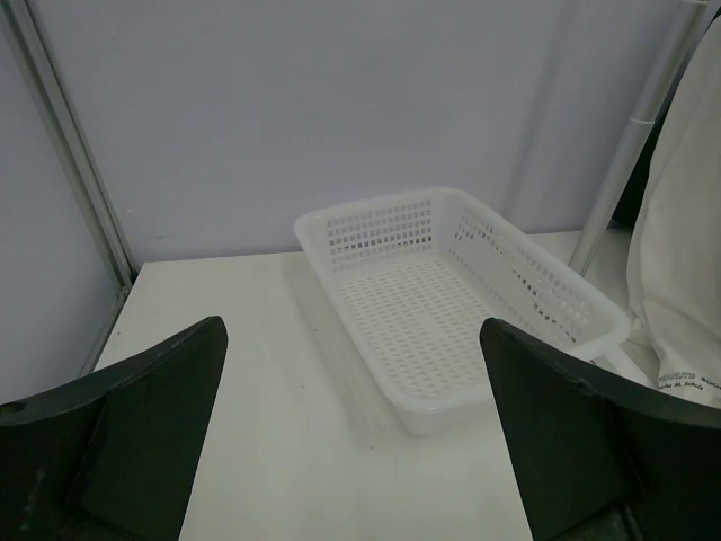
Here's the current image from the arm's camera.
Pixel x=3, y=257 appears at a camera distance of 44 cm.
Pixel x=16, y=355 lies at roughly 45 cm from the camera.
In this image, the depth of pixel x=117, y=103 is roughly 55 cm.
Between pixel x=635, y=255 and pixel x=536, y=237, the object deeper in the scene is pixel x=536, y=237.
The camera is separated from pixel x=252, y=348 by 54 cm.
